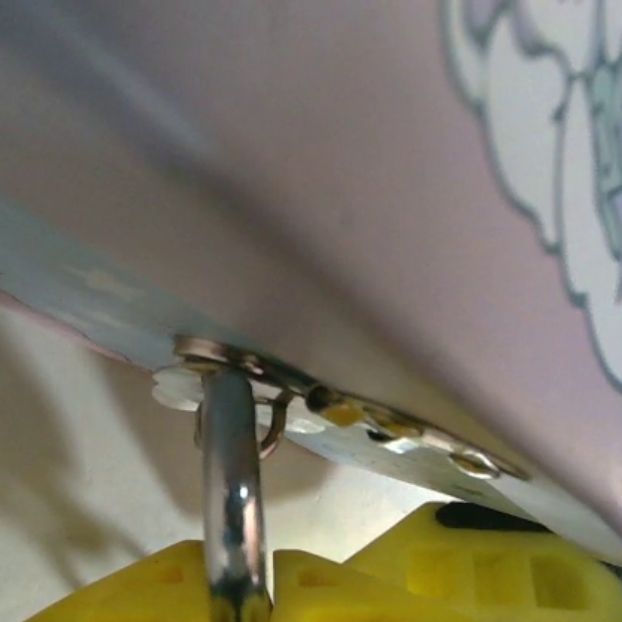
1. Checking alignment with the cartoon-printed tin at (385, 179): does the arm go left or right? Use a full sentence.
With respect to the fingers, the cartoon-printed tin is located on the right.
2. Please say distance from gripper finger tip until the thin silver shackle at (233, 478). Use a full sentence.
The gap between the jaw tips and the thin silver shackle is about 3.5 centimeters.
